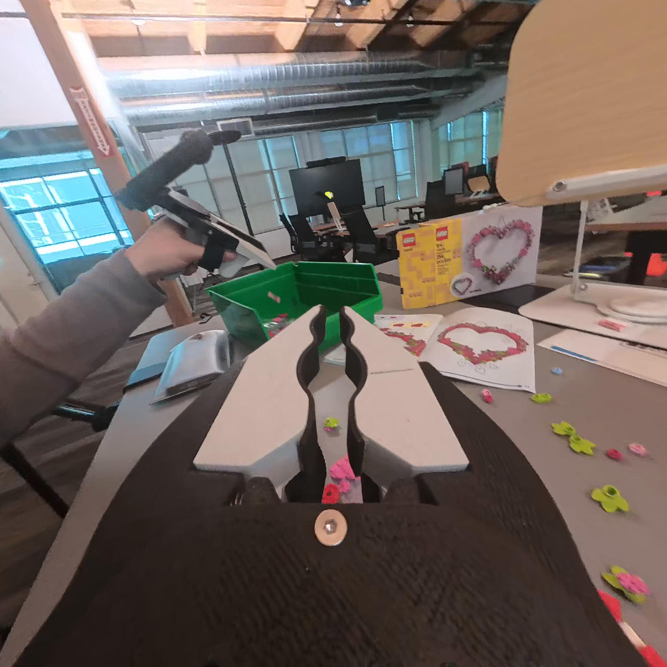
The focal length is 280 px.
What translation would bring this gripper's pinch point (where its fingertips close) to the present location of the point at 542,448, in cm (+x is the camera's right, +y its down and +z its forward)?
(16.1, 10.2, 6.2)

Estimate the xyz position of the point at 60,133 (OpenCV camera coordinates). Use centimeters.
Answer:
(-387.7, -284.6, 397.6)

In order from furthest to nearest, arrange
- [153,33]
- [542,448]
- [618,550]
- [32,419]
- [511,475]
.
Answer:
[153,33], [32,419], [542,448], [618,550], [511,475]

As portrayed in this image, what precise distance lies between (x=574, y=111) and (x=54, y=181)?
674.9cm

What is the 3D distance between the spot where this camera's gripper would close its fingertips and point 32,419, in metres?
0.397

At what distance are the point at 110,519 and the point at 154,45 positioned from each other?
5.812m

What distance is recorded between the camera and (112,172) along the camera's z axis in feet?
7.511

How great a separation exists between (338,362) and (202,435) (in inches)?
12.76

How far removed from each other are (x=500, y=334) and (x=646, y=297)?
0.651ft

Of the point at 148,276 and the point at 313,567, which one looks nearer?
the point at 313,567

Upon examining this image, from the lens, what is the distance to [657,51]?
27.8 centimetres

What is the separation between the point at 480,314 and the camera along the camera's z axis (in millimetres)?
406

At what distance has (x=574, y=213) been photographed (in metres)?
5.000

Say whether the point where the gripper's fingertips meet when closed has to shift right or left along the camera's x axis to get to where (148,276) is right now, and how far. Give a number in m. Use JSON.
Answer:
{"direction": "left", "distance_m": 0.236}

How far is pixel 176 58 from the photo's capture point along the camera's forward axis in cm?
348.9

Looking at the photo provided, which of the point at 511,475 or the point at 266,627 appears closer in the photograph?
the point at 266,627

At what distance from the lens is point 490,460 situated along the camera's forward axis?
0.065 metres

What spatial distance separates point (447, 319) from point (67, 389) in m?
0.510

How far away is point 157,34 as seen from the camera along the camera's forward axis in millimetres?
3583

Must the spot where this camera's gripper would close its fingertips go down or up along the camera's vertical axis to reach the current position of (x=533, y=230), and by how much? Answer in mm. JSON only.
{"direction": "up", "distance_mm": 160}

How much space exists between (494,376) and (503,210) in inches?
12.32

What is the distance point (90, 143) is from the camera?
219.2 cm

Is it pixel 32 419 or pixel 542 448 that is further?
pixel 32 419

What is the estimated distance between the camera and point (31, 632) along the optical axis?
0.567 ft

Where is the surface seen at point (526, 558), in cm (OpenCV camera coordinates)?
(3.4, 3.9, 4.9)

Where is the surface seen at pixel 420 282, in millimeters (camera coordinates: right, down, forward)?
(153, -90, 493)

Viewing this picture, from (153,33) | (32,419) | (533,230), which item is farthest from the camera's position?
(153,33)
